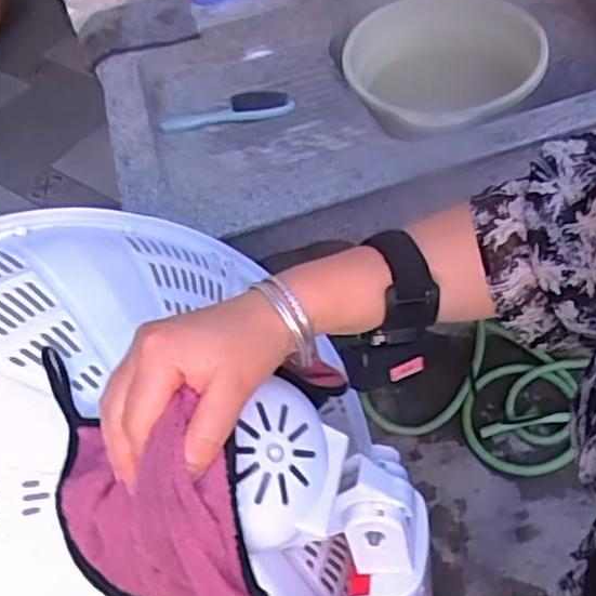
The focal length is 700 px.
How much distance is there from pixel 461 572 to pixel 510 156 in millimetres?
819

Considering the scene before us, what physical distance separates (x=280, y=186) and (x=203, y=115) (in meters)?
0.230

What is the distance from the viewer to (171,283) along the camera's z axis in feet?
1.918

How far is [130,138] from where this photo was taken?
35.97 inches

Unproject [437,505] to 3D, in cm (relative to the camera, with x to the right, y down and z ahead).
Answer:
(27.3, 40.3, 134.2)

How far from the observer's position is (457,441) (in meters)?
1.404

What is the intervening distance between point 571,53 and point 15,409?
3.229 feet

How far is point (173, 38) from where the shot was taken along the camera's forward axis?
3.341ft

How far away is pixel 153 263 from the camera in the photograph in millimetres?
595

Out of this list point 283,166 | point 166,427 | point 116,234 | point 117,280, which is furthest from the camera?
point 283,166

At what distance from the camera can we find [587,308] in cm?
40.3

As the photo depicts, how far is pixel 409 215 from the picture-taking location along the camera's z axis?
0.870 m

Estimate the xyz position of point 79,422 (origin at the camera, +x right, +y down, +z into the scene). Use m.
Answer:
(-0.139, 0.080, 0.473)

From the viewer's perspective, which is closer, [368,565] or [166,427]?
[166,427]

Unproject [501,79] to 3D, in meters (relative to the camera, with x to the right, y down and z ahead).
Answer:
(0.319, -0.343, 1.050)

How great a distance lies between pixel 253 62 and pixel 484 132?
41.2 centimetres

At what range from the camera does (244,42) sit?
105.6 centimetres

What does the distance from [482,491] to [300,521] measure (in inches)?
40.78

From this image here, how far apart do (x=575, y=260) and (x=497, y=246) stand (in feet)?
0.158

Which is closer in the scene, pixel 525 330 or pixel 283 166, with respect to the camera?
pixel 525 330

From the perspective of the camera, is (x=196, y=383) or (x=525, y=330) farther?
(x=525, y=330)

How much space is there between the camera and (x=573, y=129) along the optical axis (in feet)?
2.639

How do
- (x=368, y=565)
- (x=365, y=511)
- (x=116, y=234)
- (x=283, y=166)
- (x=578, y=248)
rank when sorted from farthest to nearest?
(x=283, y=166), (x=116, y=234), (x=368, y=565), (x=365, y=511), (x=578, y=248)
